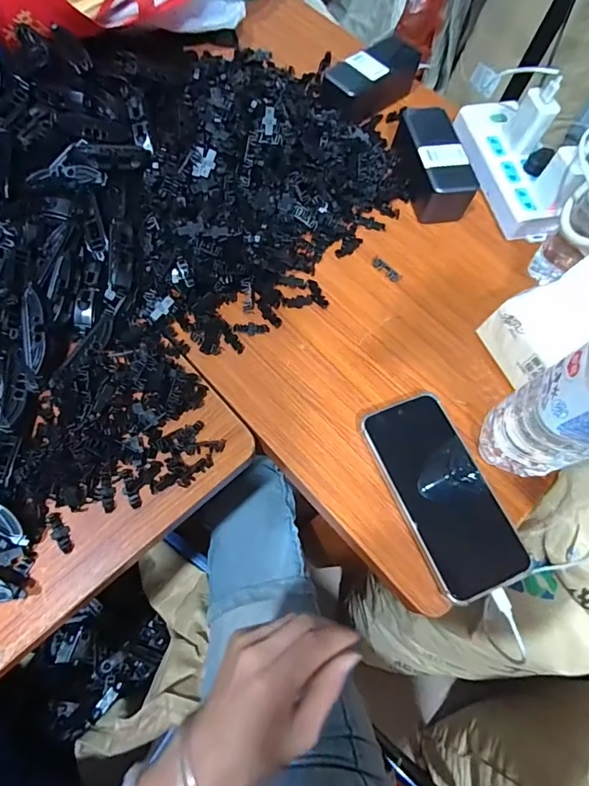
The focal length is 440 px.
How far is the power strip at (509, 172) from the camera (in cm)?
51.9
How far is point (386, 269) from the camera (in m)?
0.478
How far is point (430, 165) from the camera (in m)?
0.485
